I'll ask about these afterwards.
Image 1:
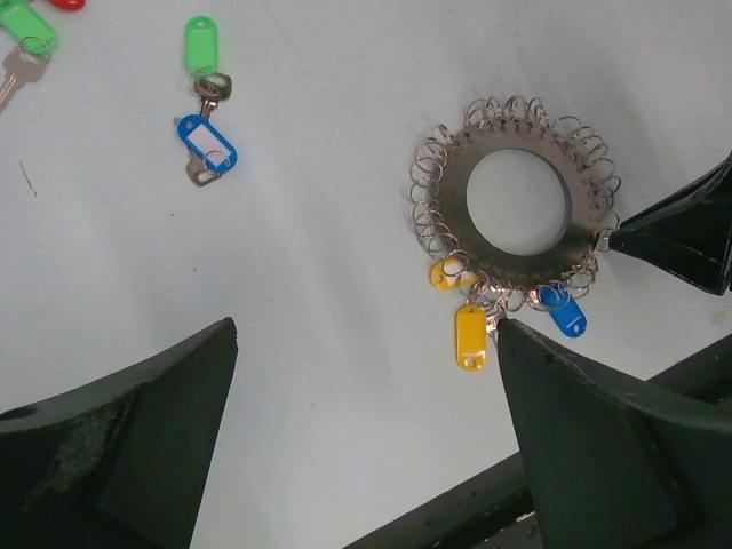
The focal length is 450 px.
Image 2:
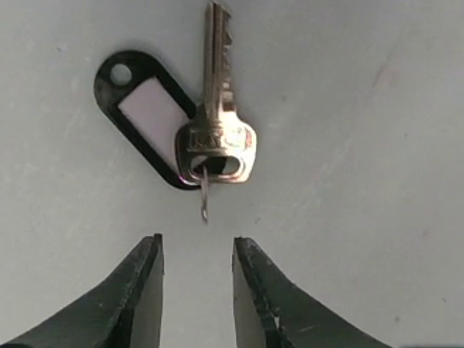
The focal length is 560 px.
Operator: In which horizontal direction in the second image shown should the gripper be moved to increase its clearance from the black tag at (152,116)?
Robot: right
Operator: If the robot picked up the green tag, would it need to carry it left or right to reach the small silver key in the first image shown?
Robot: left
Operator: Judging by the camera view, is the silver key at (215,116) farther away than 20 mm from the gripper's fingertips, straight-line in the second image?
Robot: yes
